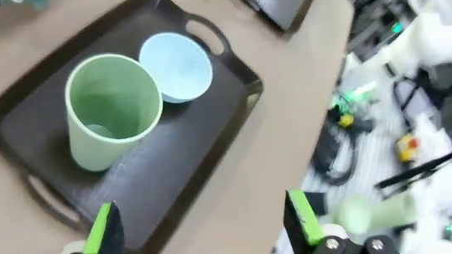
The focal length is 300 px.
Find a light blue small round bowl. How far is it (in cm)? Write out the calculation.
Location: (175, 66)
Opposite edges: (157, 33), (197, 96)
Span in the image = sqrt((197 - 157)**2 + (96 - 33)**2) = 75 px
True span ~ 11.4 cm
Distance = focal length * true span / span in the image = 300 * 11.4 / 75 = 45.6 cm
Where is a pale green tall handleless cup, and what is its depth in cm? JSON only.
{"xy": [113, 111], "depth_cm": 36.1}
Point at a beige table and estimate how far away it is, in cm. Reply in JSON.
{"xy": [284, 135], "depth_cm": 55.3}
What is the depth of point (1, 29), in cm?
39.6
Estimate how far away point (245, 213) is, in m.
0.451
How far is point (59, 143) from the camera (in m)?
0.372
